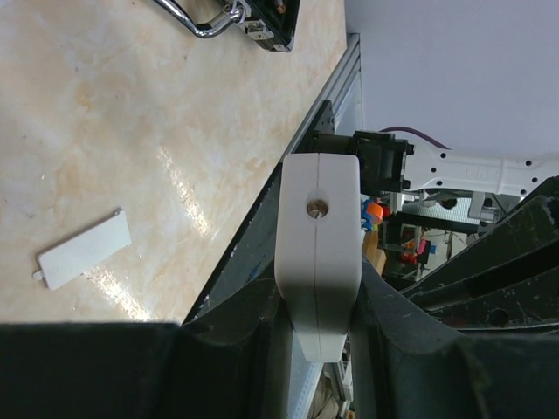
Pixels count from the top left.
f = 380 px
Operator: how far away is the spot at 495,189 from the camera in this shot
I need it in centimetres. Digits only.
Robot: 44.9
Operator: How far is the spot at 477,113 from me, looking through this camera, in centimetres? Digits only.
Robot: 74.5
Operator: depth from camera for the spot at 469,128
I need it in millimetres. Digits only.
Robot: 777
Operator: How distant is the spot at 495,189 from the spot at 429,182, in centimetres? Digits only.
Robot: 8.2
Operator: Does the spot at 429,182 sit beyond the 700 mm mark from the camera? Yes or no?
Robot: No
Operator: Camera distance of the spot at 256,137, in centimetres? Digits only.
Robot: 42.5
